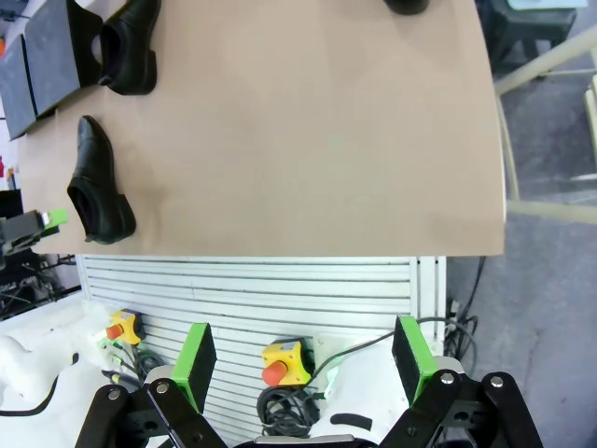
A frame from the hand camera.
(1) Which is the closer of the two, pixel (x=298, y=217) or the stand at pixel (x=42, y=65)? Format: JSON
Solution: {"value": "pixel (x=298, y=217)"}
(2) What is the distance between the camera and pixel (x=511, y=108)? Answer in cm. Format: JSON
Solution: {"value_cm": 99}
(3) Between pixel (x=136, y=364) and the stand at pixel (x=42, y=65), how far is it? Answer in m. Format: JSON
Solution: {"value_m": 0.82}
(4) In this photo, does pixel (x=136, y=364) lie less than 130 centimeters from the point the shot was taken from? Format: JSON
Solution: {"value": true}
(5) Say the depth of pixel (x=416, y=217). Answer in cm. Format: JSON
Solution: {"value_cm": 39}
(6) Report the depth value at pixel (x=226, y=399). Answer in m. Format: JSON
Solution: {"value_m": 0.78}
